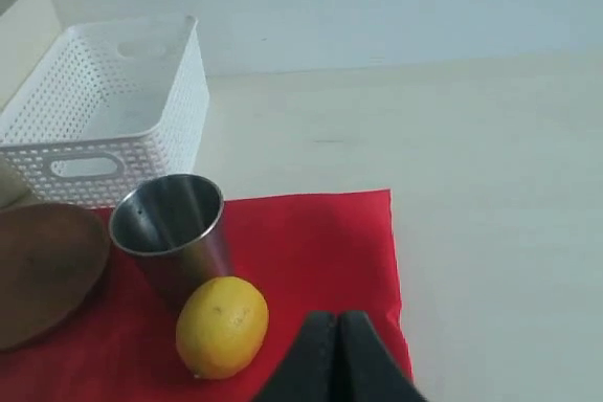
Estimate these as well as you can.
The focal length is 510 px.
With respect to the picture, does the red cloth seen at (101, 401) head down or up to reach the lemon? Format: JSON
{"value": "up"}
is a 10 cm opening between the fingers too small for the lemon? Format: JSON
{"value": false}
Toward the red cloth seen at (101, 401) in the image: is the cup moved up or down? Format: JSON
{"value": "down"}
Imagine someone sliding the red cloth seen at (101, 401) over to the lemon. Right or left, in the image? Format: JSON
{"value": "right"}
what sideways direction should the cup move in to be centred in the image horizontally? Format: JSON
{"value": "right"}
